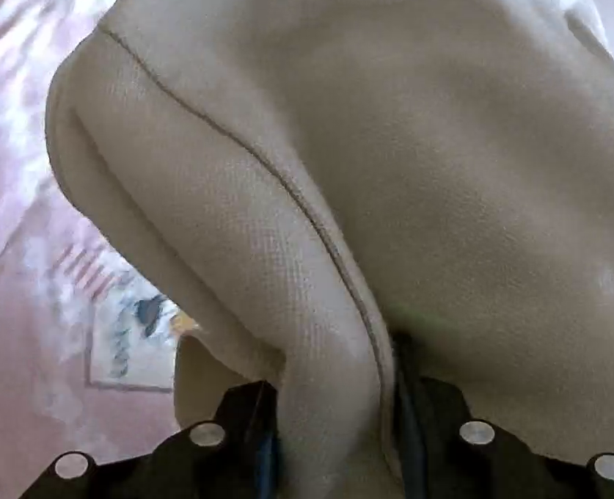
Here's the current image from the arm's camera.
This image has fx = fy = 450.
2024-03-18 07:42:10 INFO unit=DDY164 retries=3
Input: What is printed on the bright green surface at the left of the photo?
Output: That surface is pinkish, not green; it has a faded picture and stripes.
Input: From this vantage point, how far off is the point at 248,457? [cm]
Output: 7.3 centimetres
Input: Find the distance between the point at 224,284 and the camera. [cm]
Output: 8.7 centimetres
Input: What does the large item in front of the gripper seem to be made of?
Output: Soft fabric
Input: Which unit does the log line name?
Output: DDY164
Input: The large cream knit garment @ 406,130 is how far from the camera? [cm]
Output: 11.0 centimetres
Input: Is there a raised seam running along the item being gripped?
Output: Yes, there is.
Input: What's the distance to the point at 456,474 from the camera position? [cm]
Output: 6.7 centimetres
